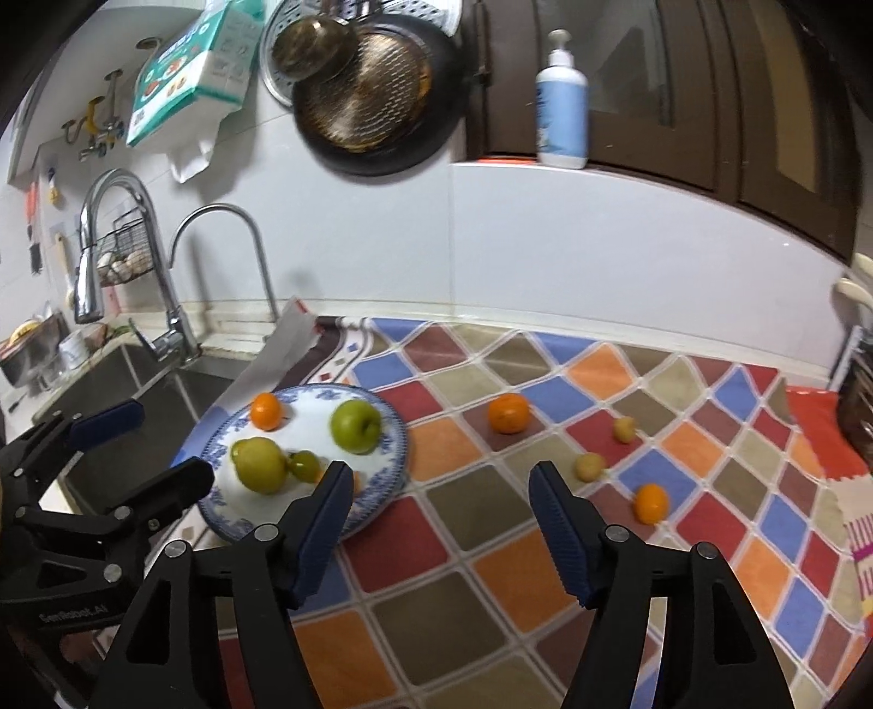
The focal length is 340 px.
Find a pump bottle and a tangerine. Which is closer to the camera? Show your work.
Pump bottle: at (562, 104), depth: about 26.8 cm
Tangerine: at (509, 413), depth: about 30.9 cm
Comparison: 26.8 < 30.9
Closer to the camera: pump bottle
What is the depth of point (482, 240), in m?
0.385
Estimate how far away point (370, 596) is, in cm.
19.2
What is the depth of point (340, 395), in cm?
36.8
